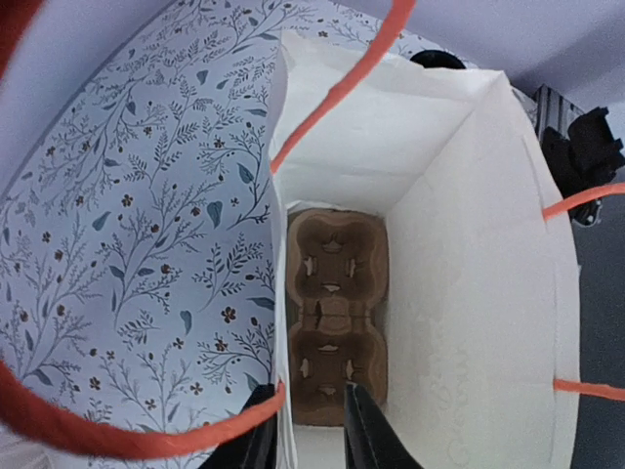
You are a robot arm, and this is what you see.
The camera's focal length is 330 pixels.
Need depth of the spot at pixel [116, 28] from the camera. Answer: 45.6 cm
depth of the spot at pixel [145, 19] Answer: 49.7 cm
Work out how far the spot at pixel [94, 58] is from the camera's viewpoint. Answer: 45.0 cm
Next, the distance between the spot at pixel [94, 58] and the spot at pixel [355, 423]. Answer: 64.8 cm
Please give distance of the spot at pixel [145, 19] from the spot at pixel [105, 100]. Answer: 20.6 cm
